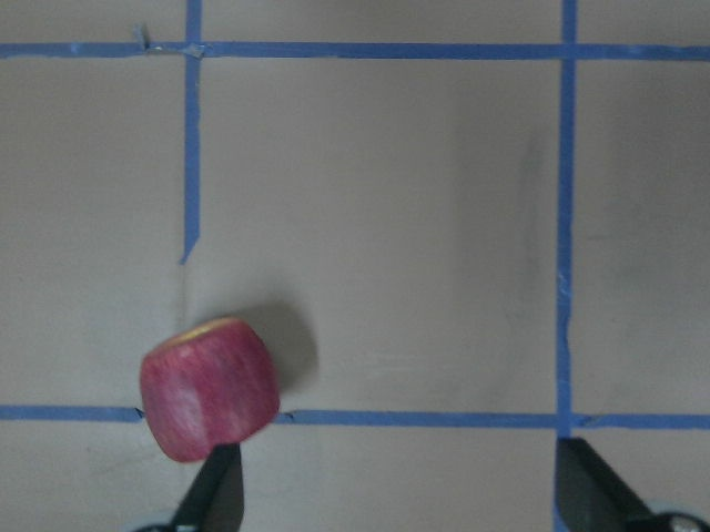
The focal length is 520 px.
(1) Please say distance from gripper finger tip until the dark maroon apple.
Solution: 15.0 centimetres
